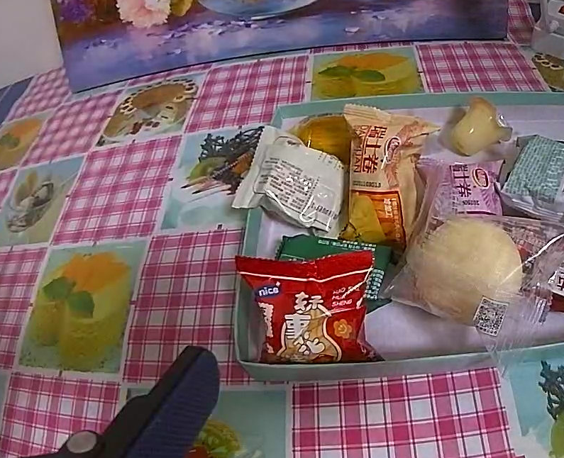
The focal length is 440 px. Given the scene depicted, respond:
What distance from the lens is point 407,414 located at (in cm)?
22.5

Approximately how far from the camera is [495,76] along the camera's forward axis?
397 mm

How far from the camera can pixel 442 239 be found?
21.0cm

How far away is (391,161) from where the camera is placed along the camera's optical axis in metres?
0.265

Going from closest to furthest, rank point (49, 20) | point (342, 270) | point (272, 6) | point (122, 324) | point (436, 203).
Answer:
point (342, 270)
point (436, 203)
point (122, 324)
point (272, 6)
point (49, 20)

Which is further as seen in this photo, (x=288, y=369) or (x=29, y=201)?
(x=29, y=201)

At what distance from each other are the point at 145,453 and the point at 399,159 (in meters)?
0.236

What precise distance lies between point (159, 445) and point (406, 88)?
0.404 meters

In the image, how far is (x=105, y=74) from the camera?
0.550 metres

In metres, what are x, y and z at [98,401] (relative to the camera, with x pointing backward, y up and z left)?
(-0.275, -0.119, 0.137)

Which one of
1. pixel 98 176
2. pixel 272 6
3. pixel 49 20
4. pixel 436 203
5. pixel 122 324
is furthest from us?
pixel 49 20

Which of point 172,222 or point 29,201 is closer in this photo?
point 172,222

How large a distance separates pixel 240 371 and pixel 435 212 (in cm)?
15.9

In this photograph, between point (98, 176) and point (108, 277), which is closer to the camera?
point (108, 277)

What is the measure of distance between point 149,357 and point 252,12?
0.393 meters

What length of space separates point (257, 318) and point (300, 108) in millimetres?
193

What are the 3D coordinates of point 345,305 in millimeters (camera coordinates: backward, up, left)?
(-212, -38, -31)

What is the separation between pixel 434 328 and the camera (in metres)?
0.251

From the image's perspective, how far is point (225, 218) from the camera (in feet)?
1.150

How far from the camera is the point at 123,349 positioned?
11.70 inches

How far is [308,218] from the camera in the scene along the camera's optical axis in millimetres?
296

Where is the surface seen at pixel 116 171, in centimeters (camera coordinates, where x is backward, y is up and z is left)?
(-42.6, 5.6, 17.4)

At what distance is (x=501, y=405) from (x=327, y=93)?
0.331 m
